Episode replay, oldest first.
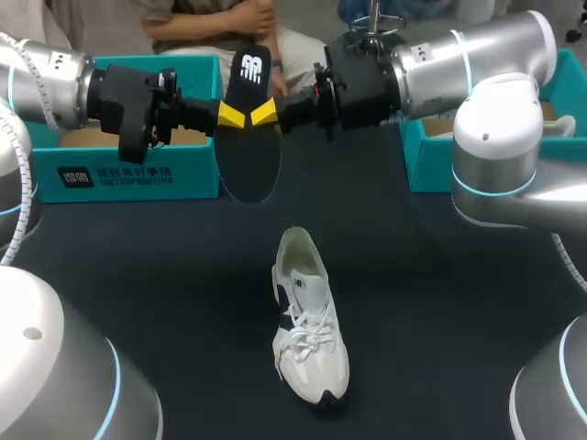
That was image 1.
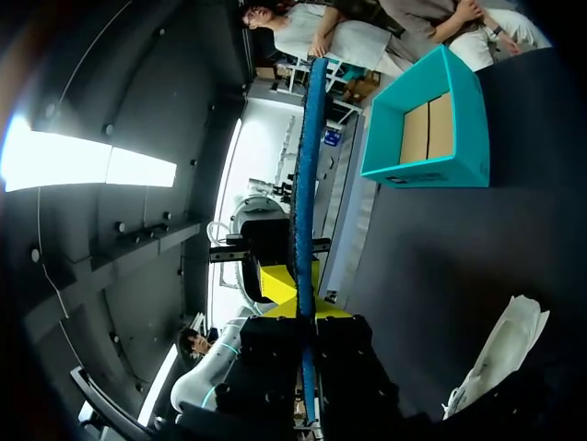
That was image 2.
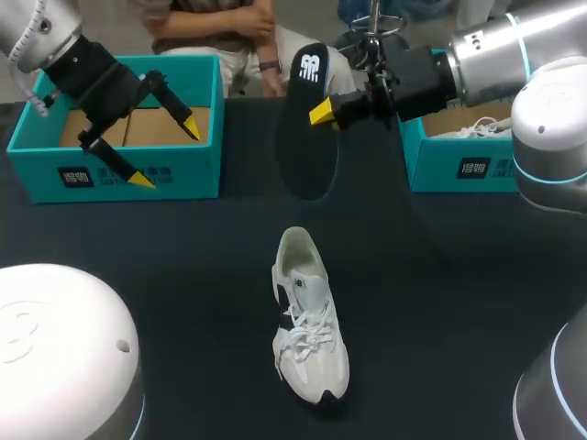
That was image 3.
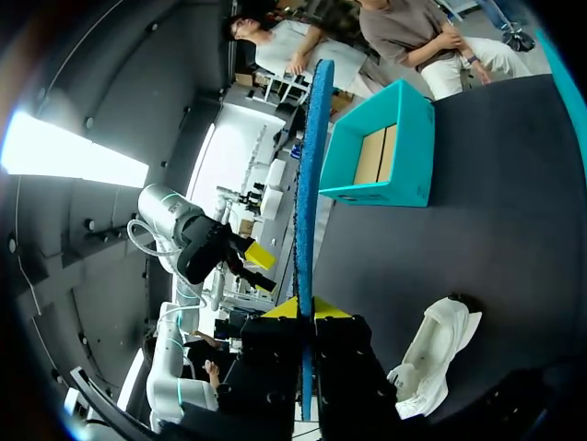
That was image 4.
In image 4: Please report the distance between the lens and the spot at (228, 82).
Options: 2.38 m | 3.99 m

3.99 m

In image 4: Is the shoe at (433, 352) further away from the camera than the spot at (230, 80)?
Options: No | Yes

No

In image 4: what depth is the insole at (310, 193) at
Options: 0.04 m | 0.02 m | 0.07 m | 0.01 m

0.07 m

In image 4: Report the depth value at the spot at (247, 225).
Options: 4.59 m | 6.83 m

4.59 m

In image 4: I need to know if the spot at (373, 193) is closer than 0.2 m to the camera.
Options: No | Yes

No

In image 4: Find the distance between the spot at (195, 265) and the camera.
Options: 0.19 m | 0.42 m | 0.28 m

0.28 m

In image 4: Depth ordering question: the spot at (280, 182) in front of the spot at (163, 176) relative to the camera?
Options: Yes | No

Yes

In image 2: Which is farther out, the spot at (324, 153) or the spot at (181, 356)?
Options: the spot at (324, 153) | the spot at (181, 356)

the spot at (181, 356)

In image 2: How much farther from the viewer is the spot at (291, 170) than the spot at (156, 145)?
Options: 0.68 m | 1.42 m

1.42 m

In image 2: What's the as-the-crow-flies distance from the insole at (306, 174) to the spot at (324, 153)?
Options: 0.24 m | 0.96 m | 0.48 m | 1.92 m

1.92 m

